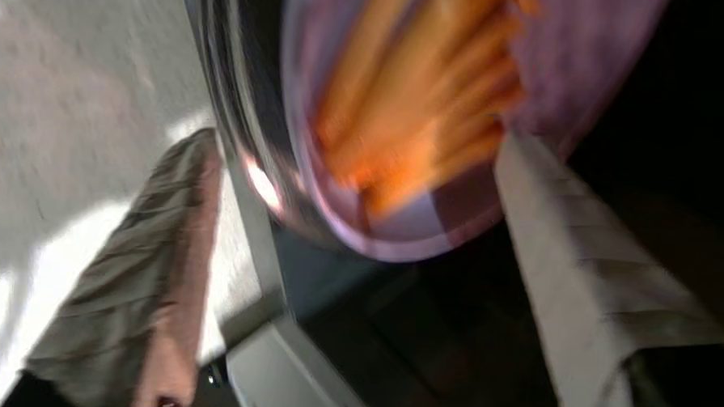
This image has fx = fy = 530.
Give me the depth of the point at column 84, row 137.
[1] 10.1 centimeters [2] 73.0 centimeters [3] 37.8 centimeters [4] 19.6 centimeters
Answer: [4]
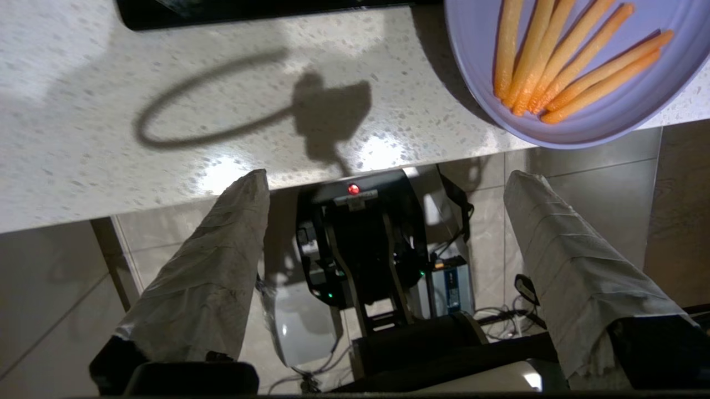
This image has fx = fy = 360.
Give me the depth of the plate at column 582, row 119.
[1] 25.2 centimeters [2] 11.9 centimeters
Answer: [1]
